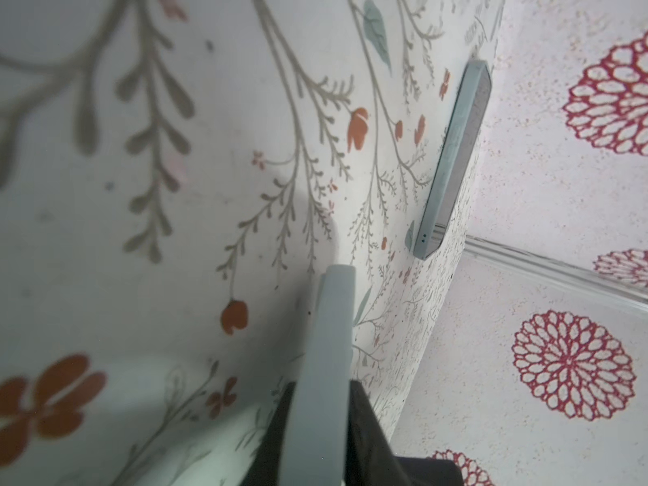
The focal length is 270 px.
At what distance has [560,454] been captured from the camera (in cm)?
56.7

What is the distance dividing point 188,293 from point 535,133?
0.50 m

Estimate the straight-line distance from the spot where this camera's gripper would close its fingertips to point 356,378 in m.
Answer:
0.13

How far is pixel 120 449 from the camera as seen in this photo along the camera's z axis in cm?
6.1

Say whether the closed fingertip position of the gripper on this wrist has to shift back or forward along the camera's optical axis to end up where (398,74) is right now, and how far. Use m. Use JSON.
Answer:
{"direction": "forward", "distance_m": 0.022}

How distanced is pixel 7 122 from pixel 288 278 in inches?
2.82

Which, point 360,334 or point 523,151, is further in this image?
point 523,151

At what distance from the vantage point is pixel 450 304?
29.21 inches

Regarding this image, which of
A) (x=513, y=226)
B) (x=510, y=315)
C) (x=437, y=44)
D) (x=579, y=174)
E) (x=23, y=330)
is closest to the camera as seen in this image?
(x=23, y=330)

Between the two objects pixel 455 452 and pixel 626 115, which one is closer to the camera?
pixel 626 115

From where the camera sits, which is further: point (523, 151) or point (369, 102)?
point (523, 151)

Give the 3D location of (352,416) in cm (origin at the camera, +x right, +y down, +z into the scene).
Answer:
(0.8, 4.6, 7.7)

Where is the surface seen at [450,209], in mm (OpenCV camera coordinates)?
(125, -31, 271)

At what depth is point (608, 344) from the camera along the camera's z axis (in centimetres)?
59.6

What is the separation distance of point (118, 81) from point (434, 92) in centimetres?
16.5

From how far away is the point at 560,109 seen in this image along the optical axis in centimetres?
35.3

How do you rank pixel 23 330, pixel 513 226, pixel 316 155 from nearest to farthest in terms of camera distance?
pixel 23 330, pixel 316 155, pixel 513 226

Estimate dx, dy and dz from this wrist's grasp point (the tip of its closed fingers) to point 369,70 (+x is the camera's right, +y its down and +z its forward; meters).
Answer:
(0.018, -0.108, 0.003)

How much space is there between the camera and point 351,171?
0.11 m

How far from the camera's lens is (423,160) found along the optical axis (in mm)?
184

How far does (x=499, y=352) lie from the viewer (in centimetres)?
66.4

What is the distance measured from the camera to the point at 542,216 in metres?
0.55

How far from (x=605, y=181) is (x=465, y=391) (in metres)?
0.50

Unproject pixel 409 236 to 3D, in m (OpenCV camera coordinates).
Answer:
(0.066, -0.005, 0.214)

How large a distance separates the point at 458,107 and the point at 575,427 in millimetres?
720

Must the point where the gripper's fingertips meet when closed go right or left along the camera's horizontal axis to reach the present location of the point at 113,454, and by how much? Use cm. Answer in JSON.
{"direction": "left", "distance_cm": 4.5}

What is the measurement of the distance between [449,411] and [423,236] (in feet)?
2.02
